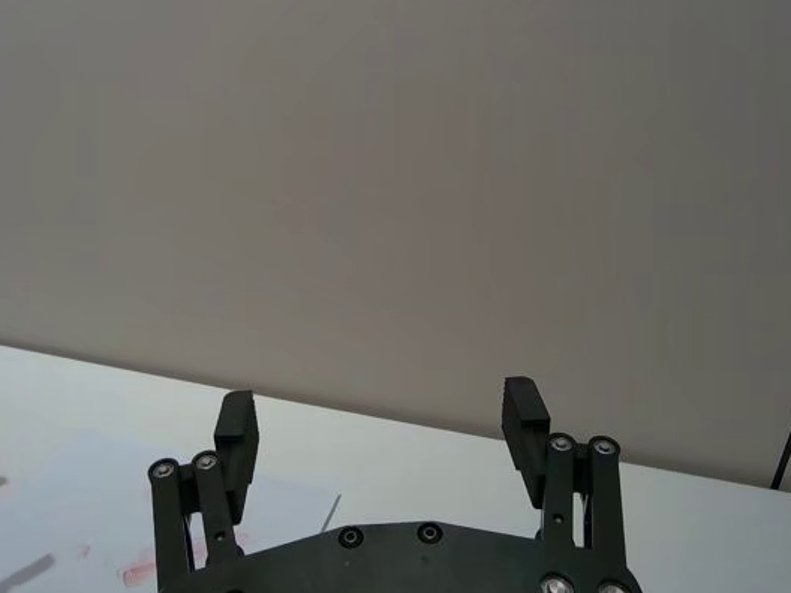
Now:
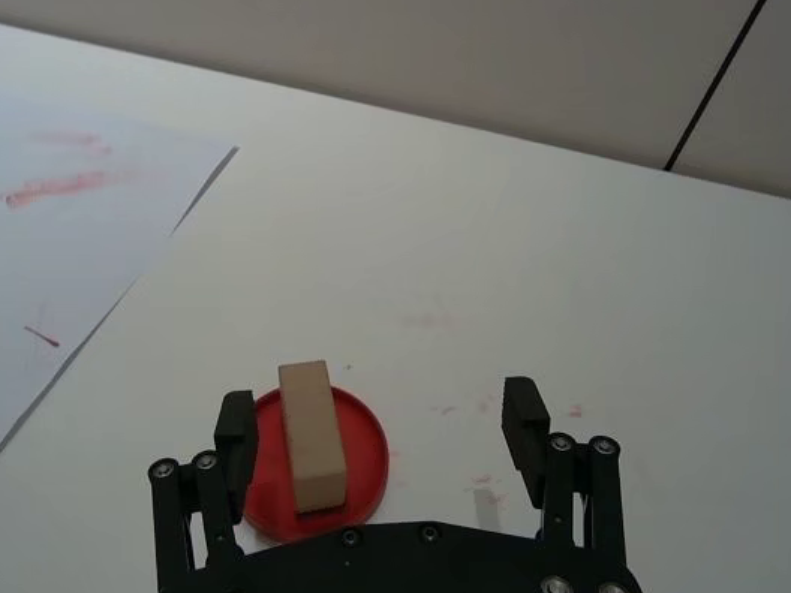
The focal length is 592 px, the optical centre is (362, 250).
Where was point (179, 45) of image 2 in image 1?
[275, 385]
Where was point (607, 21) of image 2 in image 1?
[682, 362]
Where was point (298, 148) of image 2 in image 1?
[398, 494]
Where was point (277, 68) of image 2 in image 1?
[368, 403]
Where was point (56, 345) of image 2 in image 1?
out of view
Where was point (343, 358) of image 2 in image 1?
out of view
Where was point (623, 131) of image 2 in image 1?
[719, 455]
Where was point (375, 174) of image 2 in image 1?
[478, 521]
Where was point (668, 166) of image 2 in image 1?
[775, 489]
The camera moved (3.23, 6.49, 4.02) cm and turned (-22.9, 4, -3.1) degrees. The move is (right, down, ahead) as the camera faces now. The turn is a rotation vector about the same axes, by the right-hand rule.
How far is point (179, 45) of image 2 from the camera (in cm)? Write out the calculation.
Same point in image 1: (275, 385)
Lens distortion: small
Without the rotation = (275, 385) rotated by (22.9, -4, 3.1) degrees = (232, 139)
Parallax in y = 139 - 45 = 94 px
Pixels from centre = 139 - 250 = -111 px
Depth = (focal length · move down - pixels from centre · move ahead) / parallax = (592 · 6.49 - (-111) · 4.02) / 94 = (3842.08 - (-446.22)) / 94 = 4288.3 / 94 = 45.6 cm
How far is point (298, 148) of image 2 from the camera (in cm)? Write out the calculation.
Same point in image 1: (398, 494)
Lens distortion: small
Without the rotation = (398, 494) rotated by (22.9, -4, 3.1) degrees = (349, 245)
Parallax in y = 245 - 148 = 97 px
Pixels from centre = 245 - 250 = -5 px
Depth = (focal length · move down - pixels from centre · move ahead) / parallax = (592 · 6.49 - (-5) · 4.02) / 97 = (3842.08 - (-20.1)) / 97 = 3862.18 / 97 = 39.8 cm
